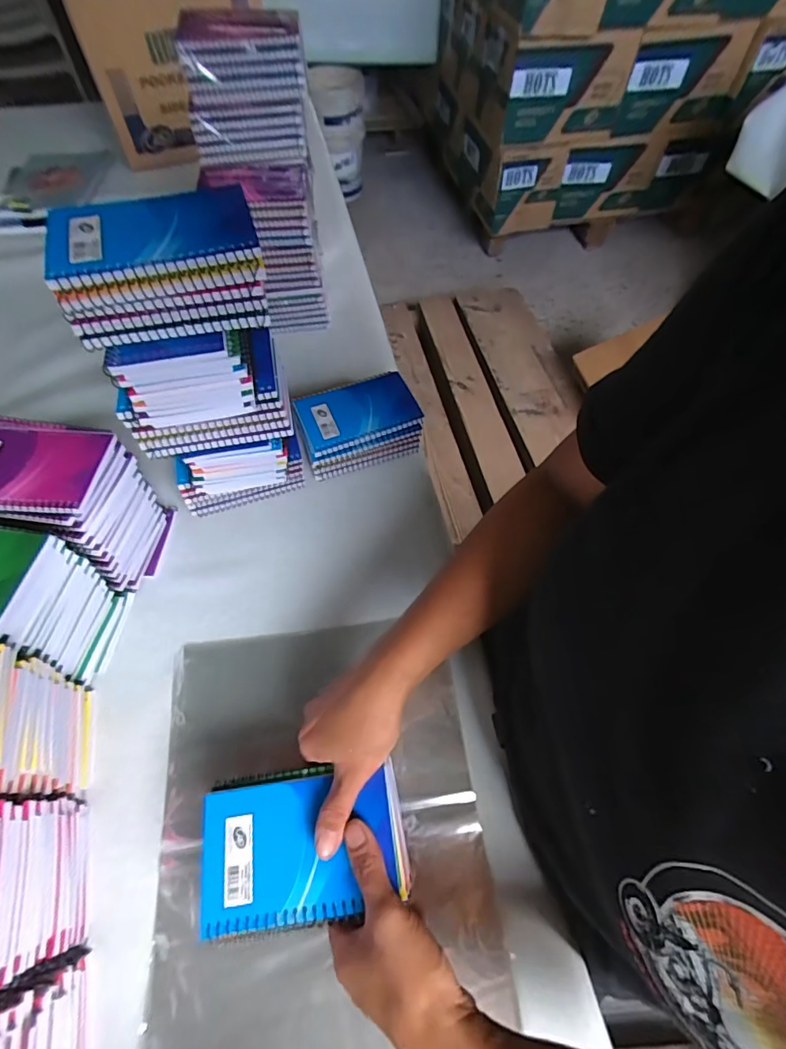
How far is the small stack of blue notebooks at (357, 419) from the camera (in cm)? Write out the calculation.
Opposite edges: (303, 442), (420, 407)
True span ≈ 14.6 cm
Apparent span = sqrt((420 - 303)^2 + (442 - 407)^2) = 122 px
Focal length ≈ 470 px
Depth = focal length * true span / apparent span = 470 * 14.6 / 122 = 56.2 cm
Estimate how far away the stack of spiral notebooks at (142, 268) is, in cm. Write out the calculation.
Opposite edges: (46, 285), (262, 254)
True span ≈ 15.4 cm
Apparent span = sqrt((262 - 46)^2 + (285 - 254)^2) = 218 px
Depth = focal length * true span / apparent span = 470 * 15.4 / 218 = 33.2 cm
